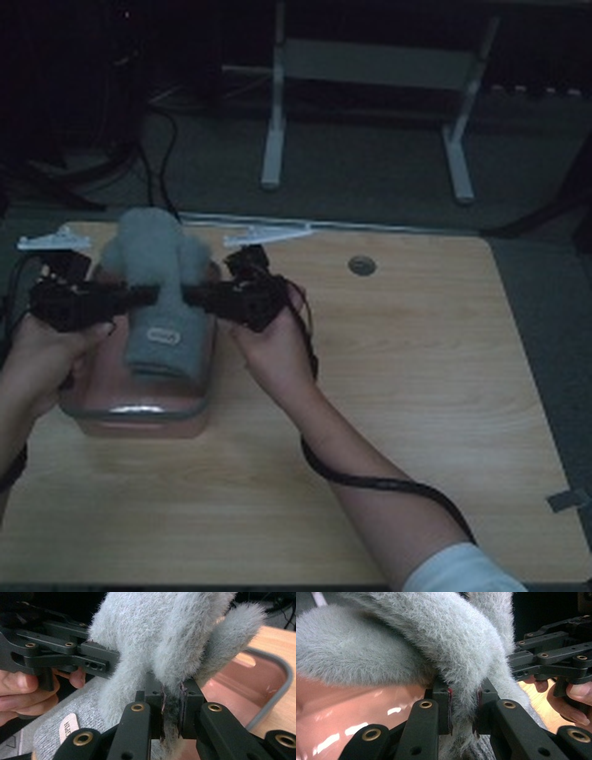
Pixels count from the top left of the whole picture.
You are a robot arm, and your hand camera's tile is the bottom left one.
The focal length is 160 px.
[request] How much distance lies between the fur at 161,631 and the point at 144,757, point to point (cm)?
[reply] 8.4 cm
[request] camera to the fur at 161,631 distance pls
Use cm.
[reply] 10.9 cm
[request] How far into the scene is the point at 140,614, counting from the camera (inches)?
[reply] 4.4 in
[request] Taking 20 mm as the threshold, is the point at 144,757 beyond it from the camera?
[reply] yes
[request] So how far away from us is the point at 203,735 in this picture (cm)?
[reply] 6.9 cm
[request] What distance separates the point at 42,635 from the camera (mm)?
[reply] 129 mm
